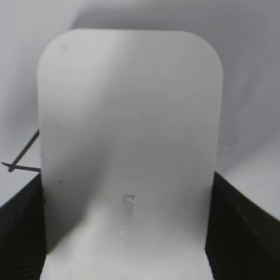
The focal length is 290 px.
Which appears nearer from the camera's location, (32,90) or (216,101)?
(216,101)

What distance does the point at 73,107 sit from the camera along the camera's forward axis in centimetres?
8.9

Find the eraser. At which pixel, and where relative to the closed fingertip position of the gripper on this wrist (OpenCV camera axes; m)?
(127,146), offset (0.002, -0.019, -0.029)

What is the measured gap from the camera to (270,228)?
0.079m

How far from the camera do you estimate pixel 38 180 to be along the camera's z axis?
0.105 m

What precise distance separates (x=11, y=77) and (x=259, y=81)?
0.117m

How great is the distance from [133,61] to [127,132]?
22 millimetres

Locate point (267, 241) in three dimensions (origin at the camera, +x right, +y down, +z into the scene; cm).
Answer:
(3.1, 2.5, 7.3)

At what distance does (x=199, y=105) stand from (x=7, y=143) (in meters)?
0.108

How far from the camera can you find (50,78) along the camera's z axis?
8.7 cm

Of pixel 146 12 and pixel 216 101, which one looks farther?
pixel 146 12

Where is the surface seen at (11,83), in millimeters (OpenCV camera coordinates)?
(-64, -28, 139)

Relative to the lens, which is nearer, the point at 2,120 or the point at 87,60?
the point at 87,60

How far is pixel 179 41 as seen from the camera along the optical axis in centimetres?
8.6

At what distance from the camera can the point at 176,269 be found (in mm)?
105

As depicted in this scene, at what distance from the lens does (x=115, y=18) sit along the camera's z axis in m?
0.126

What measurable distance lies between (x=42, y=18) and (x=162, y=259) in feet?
0.372

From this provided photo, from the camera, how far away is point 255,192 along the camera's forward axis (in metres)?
0.147
